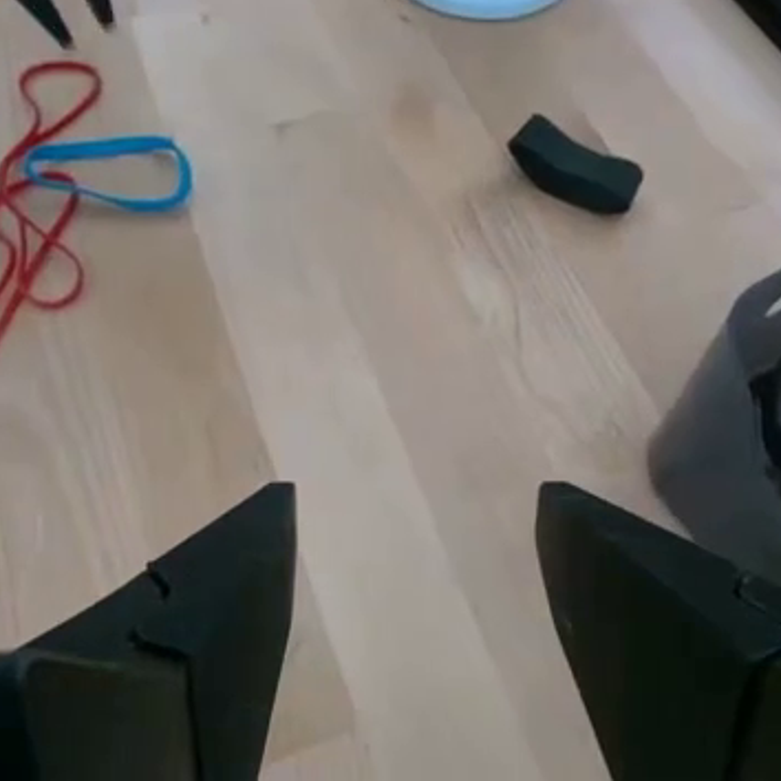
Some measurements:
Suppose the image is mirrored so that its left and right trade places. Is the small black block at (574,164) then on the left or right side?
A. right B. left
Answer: B
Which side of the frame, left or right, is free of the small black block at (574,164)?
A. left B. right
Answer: A
